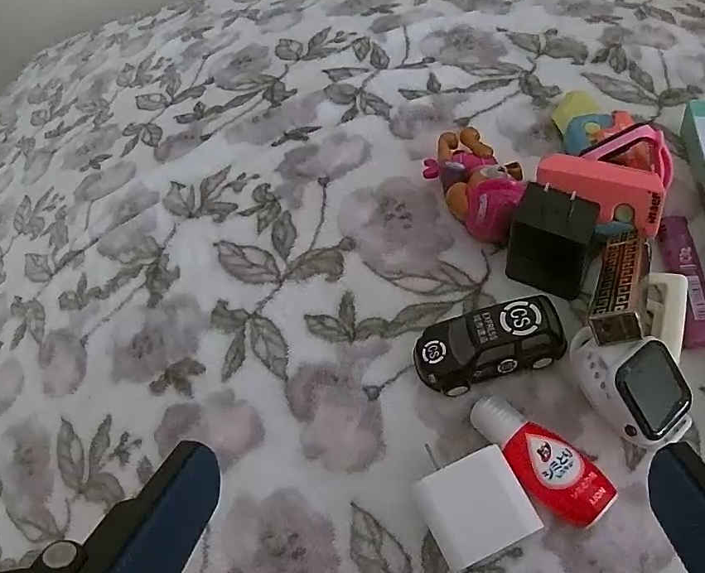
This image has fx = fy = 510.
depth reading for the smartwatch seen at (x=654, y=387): 18 cm
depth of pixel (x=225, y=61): 47 cm
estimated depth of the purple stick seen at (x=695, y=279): 23 cm
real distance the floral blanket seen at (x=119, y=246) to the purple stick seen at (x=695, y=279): 39 cm
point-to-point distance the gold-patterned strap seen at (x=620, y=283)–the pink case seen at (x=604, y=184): 6 cm
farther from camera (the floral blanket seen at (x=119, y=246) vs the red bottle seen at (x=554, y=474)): The floral blanket
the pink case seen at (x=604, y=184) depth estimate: 24 cm
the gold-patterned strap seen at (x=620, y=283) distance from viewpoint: 21 cm
